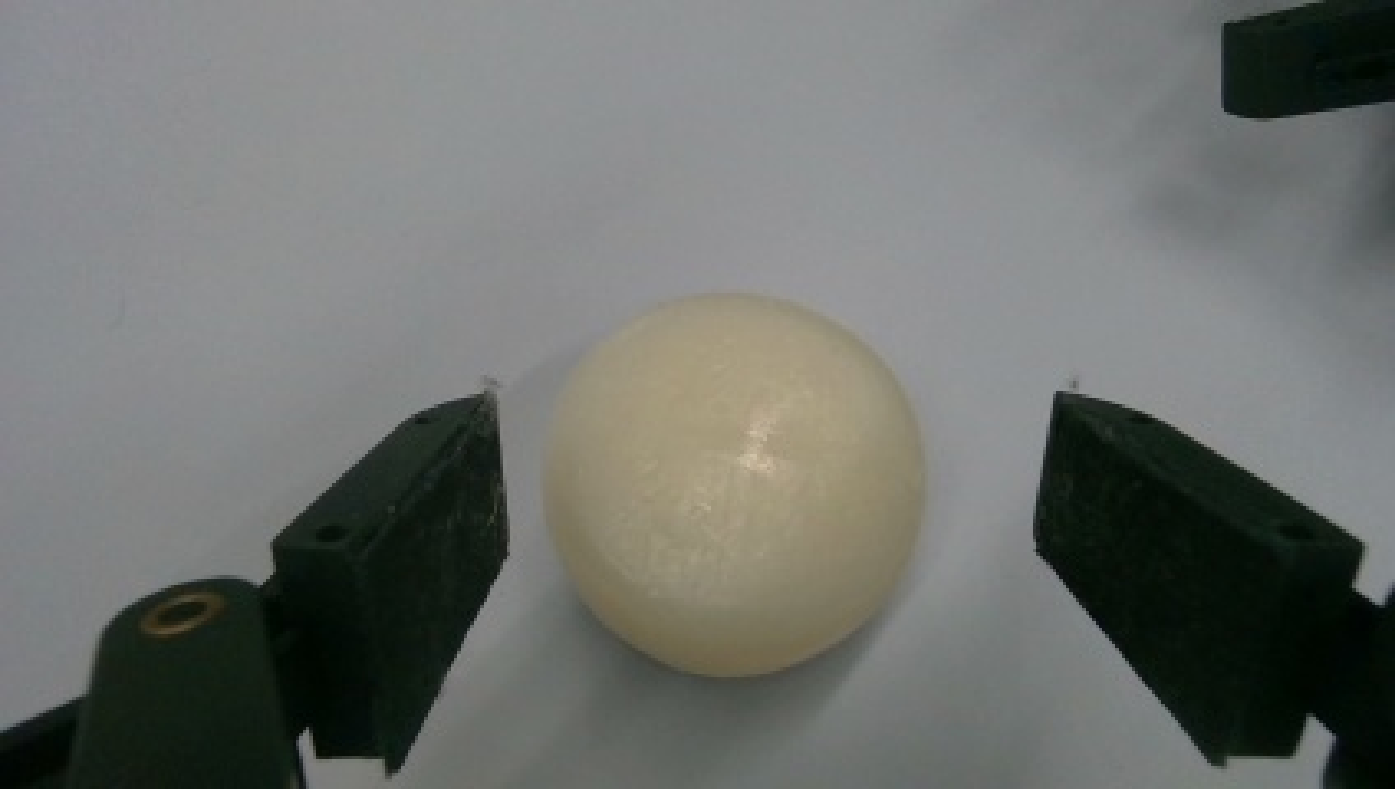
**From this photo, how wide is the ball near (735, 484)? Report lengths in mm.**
approx. 64 millimetres

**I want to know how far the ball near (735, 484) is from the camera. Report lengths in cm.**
approx. 11.2 centimetres

